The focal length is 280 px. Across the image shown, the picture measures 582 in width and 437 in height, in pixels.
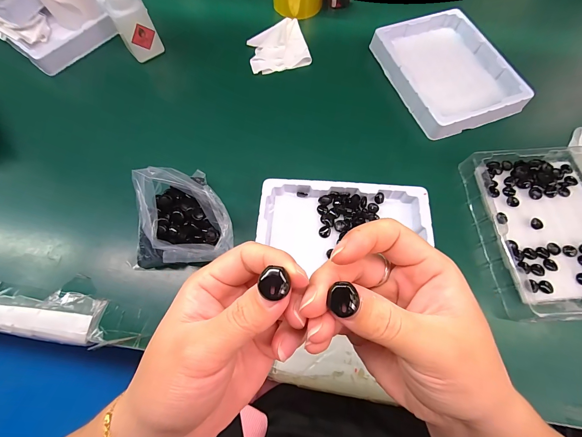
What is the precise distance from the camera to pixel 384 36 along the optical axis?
0.483 m

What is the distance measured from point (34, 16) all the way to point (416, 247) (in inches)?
29.36

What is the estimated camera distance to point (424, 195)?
36.7 cm

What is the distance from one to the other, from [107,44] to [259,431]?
67.5cm

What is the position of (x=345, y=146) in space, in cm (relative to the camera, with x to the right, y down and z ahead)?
(9.3, -12.2, 47.4)

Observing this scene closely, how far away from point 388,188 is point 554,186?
235 millimetres

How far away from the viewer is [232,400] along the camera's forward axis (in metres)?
0.163

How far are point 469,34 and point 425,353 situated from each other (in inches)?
23.64

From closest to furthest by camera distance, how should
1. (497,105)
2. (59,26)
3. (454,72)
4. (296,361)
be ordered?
(296,361) → (497,105) → (454,72) → (59,26)

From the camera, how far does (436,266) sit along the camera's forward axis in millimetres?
145

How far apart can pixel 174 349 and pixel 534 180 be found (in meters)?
0.484

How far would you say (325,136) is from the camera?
478 mm

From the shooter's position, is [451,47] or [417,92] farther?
[451,47]

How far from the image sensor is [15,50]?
1.673ft

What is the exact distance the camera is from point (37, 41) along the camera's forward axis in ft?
1.606

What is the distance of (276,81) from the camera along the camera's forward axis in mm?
487

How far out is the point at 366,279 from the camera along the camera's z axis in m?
0.155

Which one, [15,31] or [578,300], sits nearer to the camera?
[578,300]

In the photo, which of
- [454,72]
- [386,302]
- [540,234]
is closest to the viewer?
[386,302]

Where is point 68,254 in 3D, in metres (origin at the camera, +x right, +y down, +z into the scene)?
(-0.297, 0.048, 0.373)

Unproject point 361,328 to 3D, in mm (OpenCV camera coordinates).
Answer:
(33, 51, 128)

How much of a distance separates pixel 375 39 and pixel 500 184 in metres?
0.320

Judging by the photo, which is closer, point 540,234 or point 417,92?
point 540,234
